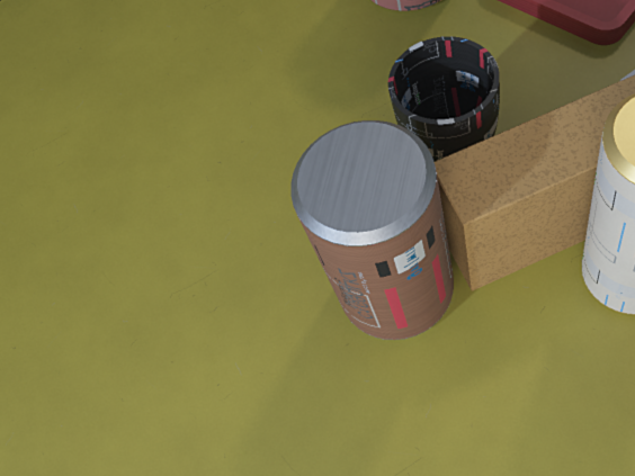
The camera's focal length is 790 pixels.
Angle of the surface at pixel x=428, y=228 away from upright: 0 deg
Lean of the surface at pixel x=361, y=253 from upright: 0 deg
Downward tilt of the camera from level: 59 deg
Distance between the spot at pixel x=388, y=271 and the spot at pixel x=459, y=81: 159 mm
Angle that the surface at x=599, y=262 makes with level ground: 90 deg
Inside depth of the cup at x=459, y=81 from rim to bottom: 71 mm
